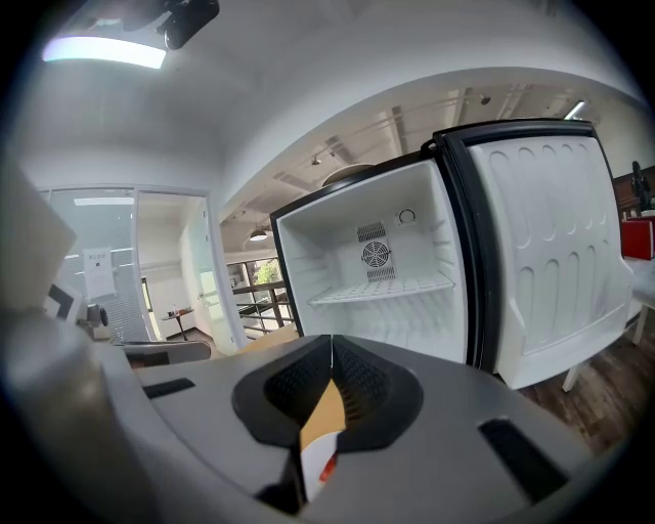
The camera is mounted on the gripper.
- deeper object, point 434,260 vs point 434,210: Point 434,260
- point 390,139 or point 248,178 farther away: Point 390,139
- est. distance point 378,277 to point 390,139: 390.5cm
- point 434,210 / point 231,317 distance: 222.6cm
- point 434,260 / point 248,178 distance: 187.1cm
